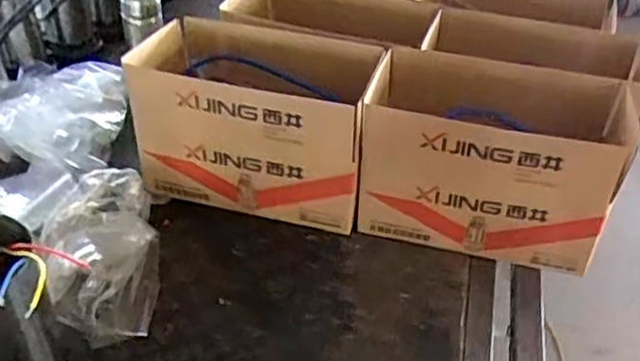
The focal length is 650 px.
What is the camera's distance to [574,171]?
78.4 cm

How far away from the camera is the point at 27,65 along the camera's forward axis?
3.974ft

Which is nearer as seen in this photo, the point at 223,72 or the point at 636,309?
the point at 223,72

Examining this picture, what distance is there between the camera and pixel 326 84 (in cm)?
104.6

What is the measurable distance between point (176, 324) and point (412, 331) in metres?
0.293

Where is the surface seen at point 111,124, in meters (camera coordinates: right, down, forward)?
(-0.330, -0.088, 1.065)

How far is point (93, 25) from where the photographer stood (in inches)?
54.13

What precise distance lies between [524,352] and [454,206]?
0.208m

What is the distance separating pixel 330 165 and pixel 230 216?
0.622ft

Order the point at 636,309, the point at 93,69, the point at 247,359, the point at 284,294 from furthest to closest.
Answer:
the point at 636,309, the point at 93,69, the point at 284,294, the point at 247,359

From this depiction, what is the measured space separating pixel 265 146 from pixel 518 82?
1.218 ft

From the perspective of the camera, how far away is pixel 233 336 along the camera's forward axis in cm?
80.1

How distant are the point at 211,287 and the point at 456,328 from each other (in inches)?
12.64

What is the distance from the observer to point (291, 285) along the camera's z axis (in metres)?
0.865

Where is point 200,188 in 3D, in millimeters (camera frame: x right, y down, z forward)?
(-173, 11, 965)

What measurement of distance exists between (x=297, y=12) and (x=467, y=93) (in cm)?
40.5

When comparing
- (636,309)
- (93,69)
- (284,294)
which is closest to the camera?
(284,294)

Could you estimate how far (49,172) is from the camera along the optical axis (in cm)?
102.0

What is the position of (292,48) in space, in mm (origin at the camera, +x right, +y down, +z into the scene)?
(-40, -200, 994)

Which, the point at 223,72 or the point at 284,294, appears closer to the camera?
the point at 284,294

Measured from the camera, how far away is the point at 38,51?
1.254 m

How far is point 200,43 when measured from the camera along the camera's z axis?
1034mm

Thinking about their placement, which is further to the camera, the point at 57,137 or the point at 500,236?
the point at 57,137
